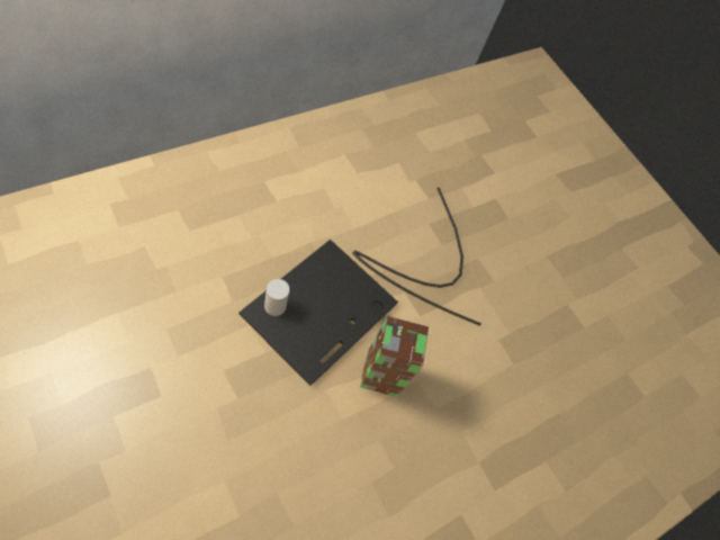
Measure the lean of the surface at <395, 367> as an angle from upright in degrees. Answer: 0
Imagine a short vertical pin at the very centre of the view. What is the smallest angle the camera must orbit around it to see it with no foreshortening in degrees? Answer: 59
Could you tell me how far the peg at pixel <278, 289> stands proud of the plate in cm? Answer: 5.6
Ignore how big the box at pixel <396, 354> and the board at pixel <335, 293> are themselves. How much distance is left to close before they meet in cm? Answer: 2.1
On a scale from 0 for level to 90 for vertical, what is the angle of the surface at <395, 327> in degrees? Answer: 0
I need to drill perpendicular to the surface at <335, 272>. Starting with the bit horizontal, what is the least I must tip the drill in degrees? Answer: 90
